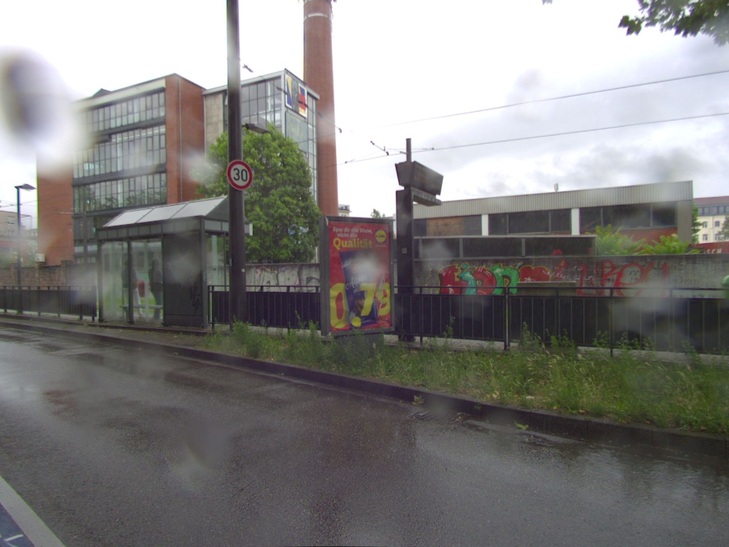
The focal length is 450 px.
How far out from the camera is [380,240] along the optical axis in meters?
7.61

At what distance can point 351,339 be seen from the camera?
285 inches

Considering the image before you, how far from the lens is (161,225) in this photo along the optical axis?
1096cm

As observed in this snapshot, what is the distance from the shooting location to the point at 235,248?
30.5 m

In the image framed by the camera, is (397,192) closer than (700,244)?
Yes

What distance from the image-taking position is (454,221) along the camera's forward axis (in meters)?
24.0

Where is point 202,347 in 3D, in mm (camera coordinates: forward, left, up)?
(8647, 3146, -1384)

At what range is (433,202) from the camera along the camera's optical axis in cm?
928

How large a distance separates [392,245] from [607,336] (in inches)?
134

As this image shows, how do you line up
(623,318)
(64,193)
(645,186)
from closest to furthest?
(623,318), (645,186), (64,193)

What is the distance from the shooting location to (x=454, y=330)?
302 inches

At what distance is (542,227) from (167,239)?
17.7 m

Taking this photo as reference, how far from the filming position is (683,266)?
15.8m

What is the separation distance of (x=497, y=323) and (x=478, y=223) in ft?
55.4

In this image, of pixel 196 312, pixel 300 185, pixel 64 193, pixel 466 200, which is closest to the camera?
pixel 196 312

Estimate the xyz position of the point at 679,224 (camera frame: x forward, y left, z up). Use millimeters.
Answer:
(20323, -13449, 2061)

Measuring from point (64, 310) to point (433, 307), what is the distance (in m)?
11.7

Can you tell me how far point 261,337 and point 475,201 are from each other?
17.6 metres

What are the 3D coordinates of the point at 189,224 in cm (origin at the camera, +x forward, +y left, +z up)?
(1043, 410, 113)

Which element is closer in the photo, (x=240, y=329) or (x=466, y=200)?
(x=240, y=329)

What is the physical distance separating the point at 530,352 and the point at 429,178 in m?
3.60

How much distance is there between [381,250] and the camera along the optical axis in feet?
25.0

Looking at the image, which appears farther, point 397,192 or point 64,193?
point 64,193
